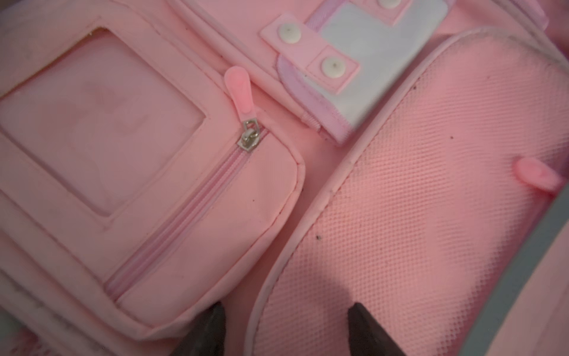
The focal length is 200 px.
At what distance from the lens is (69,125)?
0.322 feet

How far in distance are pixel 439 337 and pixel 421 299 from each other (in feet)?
0.056

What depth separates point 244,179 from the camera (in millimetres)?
97

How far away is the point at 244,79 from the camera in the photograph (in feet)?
0.350

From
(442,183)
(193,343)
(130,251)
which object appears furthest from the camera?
(442,183)

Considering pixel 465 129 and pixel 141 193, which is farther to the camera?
pixel 465 129

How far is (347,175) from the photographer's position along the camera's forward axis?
95 millimetres

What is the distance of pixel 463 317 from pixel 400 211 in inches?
2.22

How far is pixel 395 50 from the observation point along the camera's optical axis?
125 millimetres

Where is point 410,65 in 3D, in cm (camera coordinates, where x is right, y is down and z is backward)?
(8.3, -7.1, -13.0)

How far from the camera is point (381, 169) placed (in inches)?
4.10

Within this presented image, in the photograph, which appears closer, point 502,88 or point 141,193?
point 141,193

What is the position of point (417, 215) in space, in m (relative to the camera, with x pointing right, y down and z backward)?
(0.070, 0.017, -0.104)

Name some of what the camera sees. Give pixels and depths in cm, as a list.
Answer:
- textured panel [431, 185]: 10.9 cm
- small zipped pocket [190, 215]: 9.4 cm

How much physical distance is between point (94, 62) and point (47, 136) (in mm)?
43

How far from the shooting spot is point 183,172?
9.9 centimetres

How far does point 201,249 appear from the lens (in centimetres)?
9.1

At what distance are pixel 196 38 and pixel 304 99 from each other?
7.6 cm
